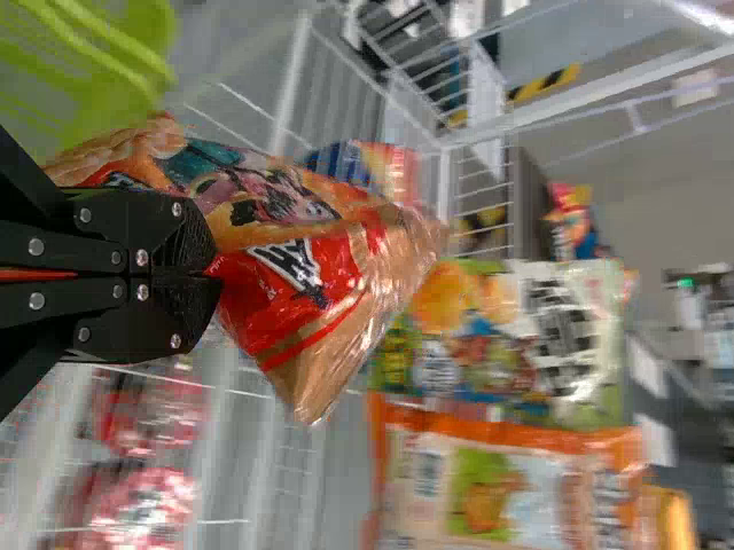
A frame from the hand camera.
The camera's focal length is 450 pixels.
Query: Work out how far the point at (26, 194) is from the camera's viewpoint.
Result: 9.8 cm
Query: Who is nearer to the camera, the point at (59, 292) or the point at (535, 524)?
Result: the point at (59, 292)
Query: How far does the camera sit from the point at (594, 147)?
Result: 169.2 cm
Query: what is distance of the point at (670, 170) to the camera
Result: 156.0 cm
